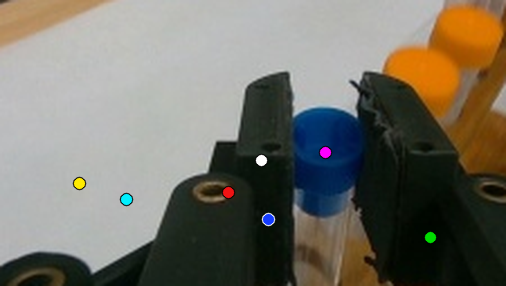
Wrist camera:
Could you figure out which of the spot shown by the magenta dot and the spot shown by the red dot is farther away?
The spot shown by the magenta dot is farther.
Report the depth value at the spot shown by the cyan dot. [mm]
260 millimeters, roughly.
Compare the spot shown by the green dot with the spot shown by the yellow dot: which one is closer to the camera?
The spot shown by the green dot, I think.
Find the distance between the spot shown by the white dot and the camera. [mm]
Roughly 76 millimeters from the viewpoint.
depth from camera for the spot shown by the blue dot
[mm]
The camera is 79 millimeters from the spot shown by the blue dot.
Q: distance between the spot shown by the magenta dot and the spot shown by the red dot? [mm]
~31 millimeters
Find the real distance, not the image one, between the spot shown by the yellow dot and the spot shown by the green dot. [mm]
Around 225 millimeters.
